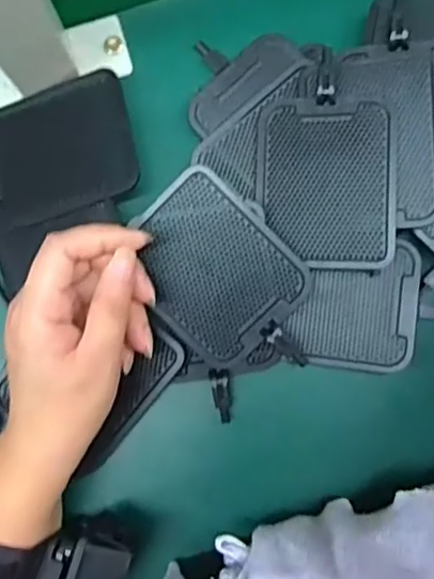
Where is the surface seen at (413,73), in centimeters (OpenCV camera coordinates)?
(11.2, -12.3, 35.3)

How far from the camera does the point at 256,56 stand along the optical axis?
374 mm

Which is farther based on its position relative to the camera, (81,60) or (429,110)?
(81,60)

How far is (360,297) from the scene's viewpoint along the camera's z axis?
0.370 m

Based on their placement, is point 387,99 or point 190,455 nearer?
point 387,99

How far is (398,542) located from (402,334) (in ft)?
0.402

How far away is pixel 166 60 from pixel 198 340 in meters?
0.177

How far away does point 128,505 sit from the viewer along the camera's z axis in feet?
1.246

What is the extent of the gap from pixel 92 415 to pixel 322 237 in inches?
6.39

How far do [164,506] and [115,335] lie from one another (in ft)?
0.445

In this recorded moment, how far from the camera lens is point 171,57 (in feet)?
1.281

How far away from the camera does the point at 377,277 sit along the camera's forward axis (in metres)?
0.370

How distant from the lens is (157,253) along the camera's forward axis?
1.167 ft

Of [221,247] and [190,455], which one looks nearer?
[221,247]

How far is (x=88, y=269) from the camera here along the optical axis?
0.324 meters

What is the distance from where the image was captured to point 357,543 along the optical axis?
295 mm

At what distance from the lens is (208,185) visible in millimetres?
350

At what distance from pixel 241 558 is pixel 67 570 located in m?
0.088

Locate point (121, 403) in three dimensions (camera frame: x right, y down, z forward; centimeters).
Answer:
(-5.5, 6.5, 36.3)

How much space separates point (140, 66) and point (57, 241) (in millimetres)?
150

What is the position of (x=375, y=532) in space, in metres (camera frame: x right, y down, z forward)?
(0.075, 0.114, 0.300)
